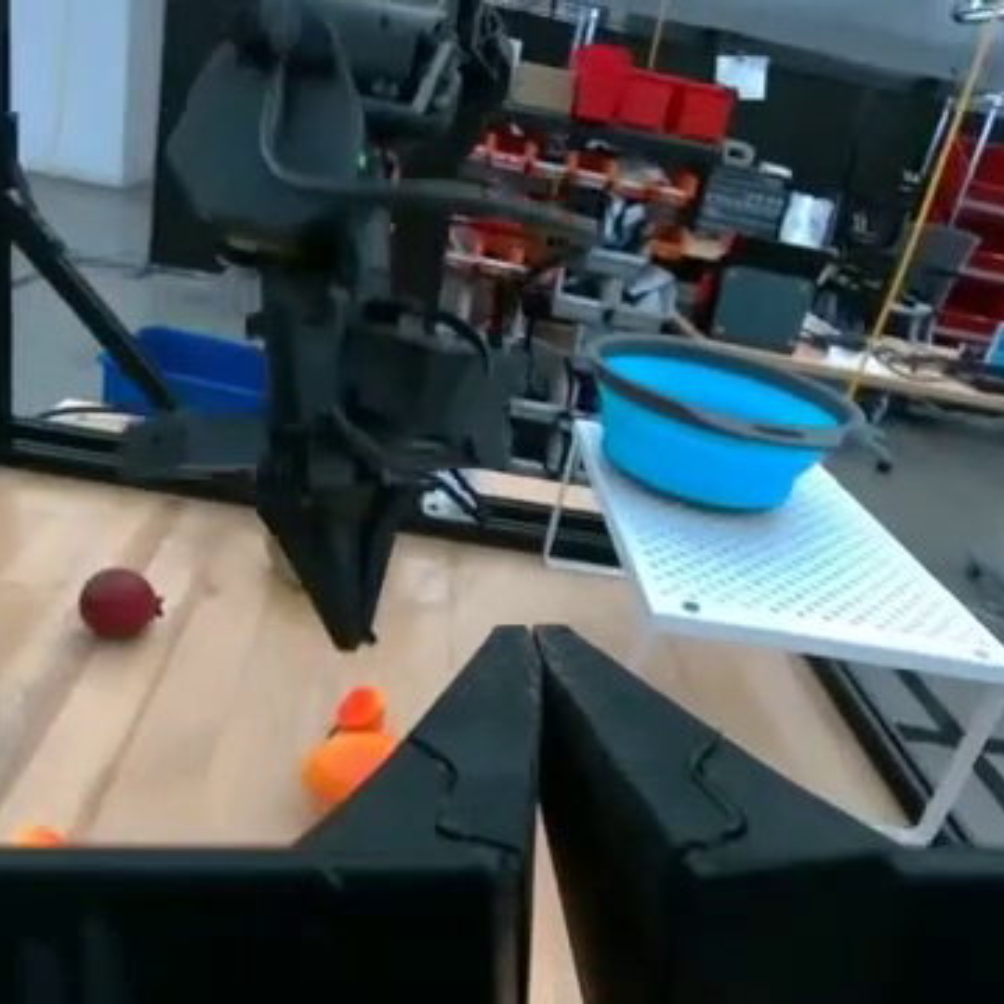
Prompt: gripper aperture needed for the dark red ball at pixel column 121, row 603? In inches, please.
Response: ~1.9 inches

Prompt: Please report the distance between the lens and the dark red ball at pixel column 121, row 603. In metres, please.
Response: ~0.587 metres

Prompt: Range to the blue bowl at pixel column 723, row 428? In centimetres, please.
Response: ~56.1 centimetres

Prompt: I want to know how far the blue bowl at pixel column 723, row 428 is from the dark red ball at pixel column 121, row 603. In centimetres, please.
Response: ~40.1 centimetres

